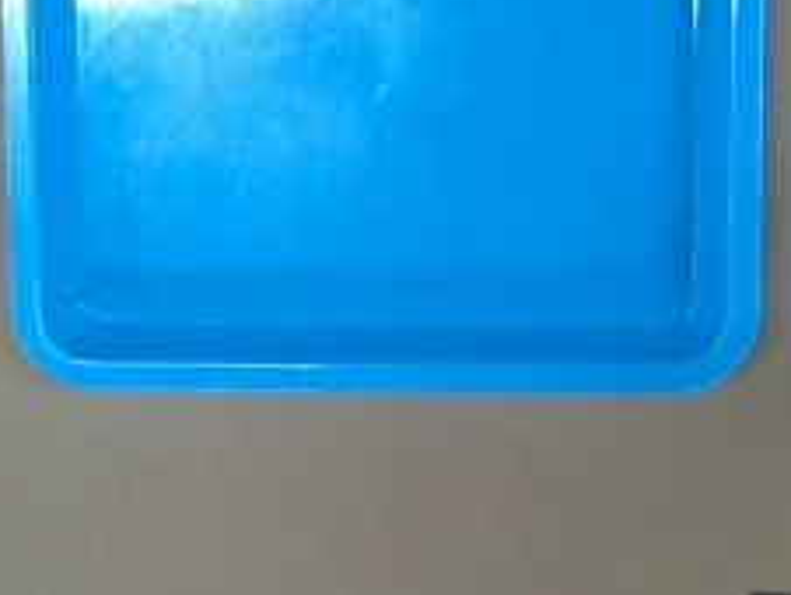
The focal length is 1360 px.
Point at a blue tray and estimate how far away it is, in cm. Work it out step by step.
Pixel: (386, 71)
Endpoints: (8, 89), (757, 89)
Size in the image = 757 - 8 = 749 px
True size ~ 32.9 cm
Depth = focal length * true size / size in the image = 1360 * 32.9 / 749 = 59.7 cm
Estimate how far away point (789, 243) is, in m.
0.621
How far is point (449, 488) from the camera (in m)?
0.634
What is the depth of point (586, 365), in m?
0.606
